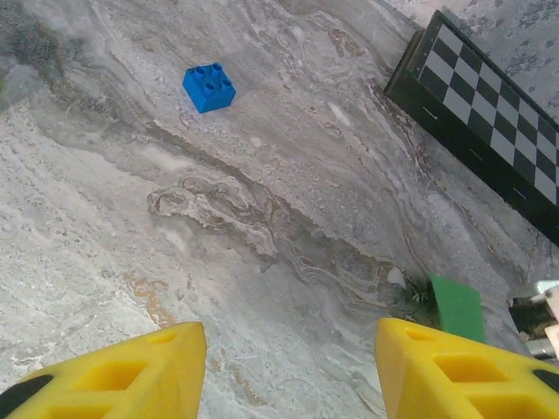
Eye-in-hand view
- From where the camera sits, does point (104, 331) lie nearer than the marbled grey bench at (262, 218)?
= yes
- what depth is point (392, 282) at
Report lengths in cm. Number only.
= 31.5
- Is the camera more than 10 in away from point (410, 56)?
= yes
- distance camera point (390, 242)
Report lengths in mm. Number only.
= 333
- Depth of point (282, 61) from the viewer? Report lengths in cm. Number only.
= 36.2
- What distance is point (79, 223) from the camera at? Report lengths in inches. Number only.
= 8.6
